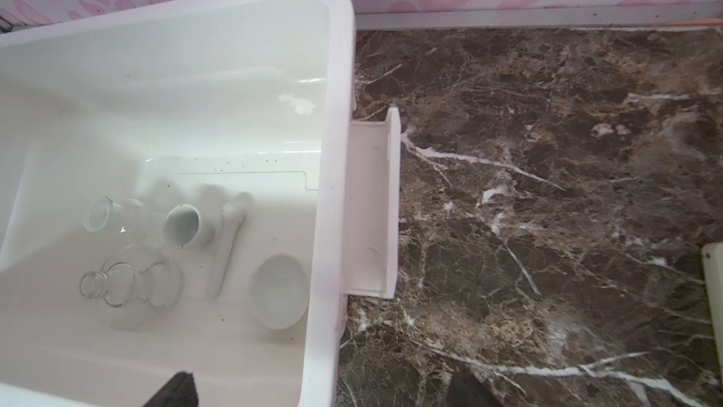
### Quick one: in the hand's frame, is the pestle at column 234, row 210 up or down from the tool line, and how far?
Down: 0.063 meters

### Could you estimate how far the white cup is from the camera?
Approximately 0.328 meters

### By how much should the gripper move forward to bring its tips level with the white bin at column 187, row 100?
Approximately 0.234 meters

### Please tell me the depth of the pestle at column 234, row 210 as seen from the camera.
Approximately 0.334 meters

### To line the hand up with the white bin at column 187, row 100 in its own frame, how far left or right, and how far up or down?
Left: 0.115 meters and up: 0.044 meters

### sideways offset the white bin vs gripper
Left: 0.115 meters

